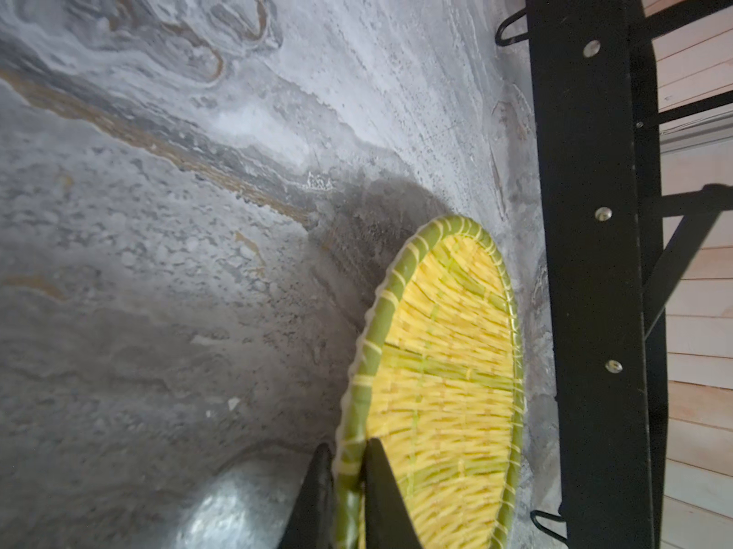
Question: What's the length of the vector from the spot at 6,271 to the spot at 572,123? I need it in cm.
Answer: 27.6 cm.

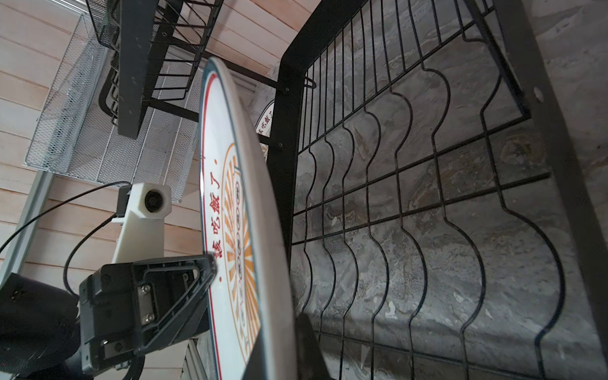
Question: What's the length of the vector from the spot at 126,121 to the spot at 425,238? I need it in cm.
Answer: 28.2 cm.

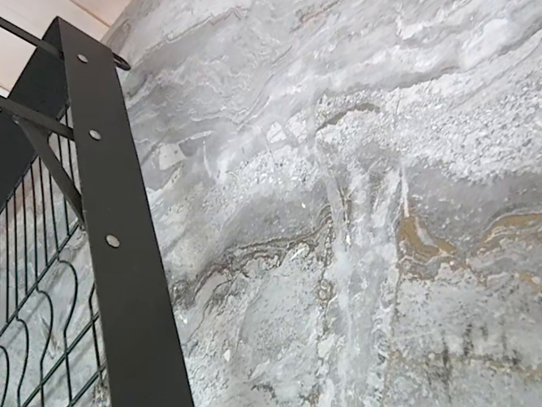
Question: What's the length of the vector from the spot at 491,332 to the spot at 73,132? I need it in cm.
Answer: 27.8 cm.

